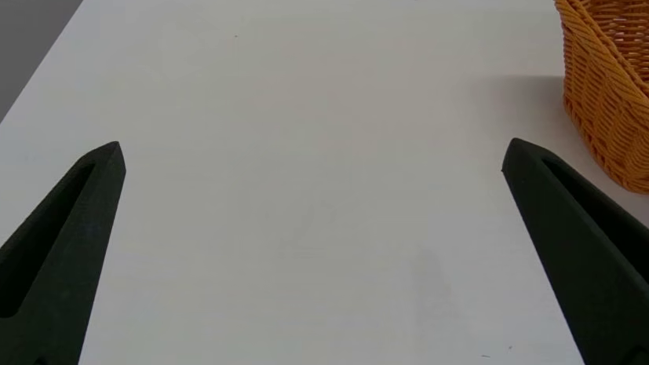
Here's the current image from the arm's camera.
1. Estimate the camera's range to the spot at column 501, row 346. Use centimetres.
30.1
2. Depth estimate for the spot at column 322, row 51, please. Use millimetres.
499
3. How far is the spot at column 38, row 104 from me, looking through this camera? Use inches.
16.1
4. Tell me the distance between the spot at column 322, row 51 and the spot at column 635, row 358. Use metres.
0.448
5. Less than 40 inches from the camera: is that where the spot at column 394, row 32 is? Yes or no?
Yes
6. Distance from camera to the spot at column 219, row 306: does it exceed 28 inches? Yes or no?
No
